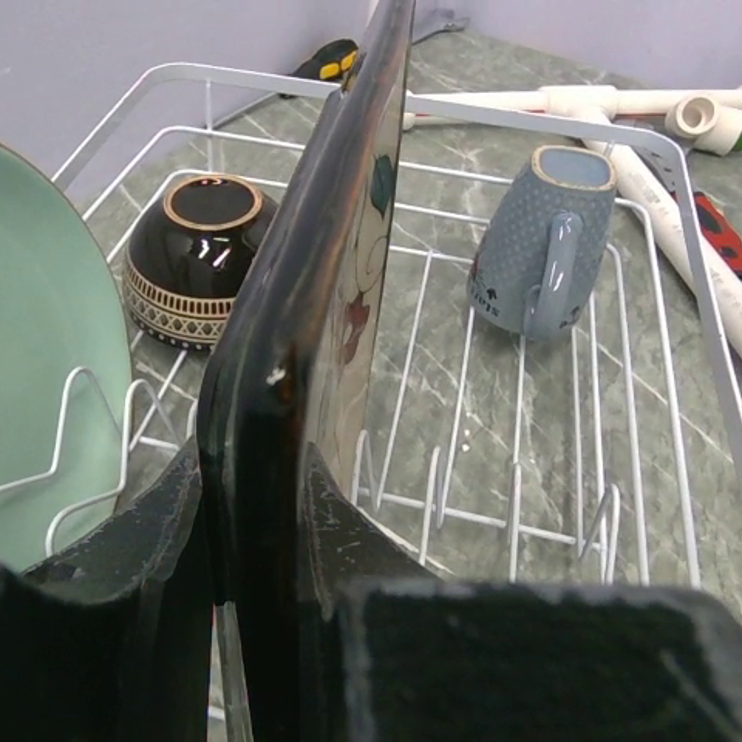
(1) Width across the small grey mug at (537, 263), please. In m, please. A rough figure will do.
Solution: 0.06 m.
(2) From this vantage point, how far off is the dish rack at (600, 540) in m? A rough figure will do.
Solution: 0.32 m.
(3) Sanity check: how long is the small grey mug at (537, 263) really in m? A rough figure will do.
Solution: 0.10 m.
